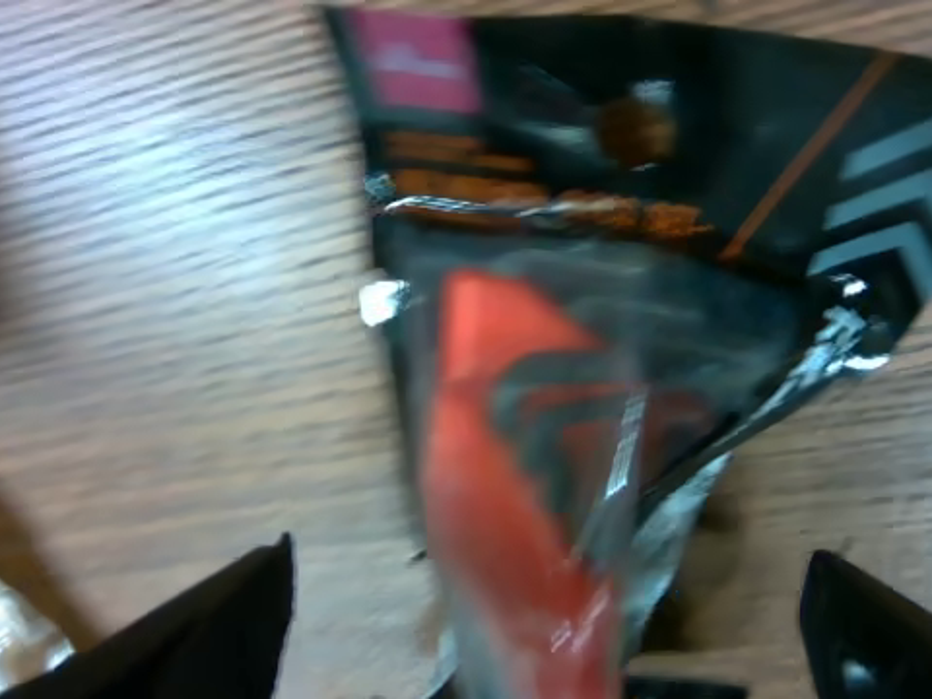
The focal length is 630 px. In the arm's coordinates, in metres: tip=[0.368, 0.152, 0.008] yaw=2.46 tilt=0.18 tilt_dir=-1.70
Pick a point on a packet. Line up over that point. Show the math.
Packet: pixel (678, 197)
Going straight down, the gripper lands at: (544, 578)
Offset right in the picture ≈ 0.016 m
Offset up in the picture ≈ 0.057 m
Picture right, in the arm's axes = (cos(yaw), sin(yaw)) = (cos(2.46), sin(2.46)) = (-0.777, 0.630)
Picture up, in the arm's axes = (-sin(yaw), cos(yaw)) = (-0.630, -0.777)
Move = offset right × picture right + offset up × picture up = 0.016 × (-0.777, 0.630) + 0.057 × (-0.630, -0.777) = (-0.048, -0.034) m
Goal = tip + move = (0.368, 0.152) + (-0.048, -0.034) = (0.320, 0.118) m
Distance to move = √((-0.048)² + (-0.034)²) = 0.059 m
Already lined up (within 0.02 m)? 0.059 ≥ 0.02, so no
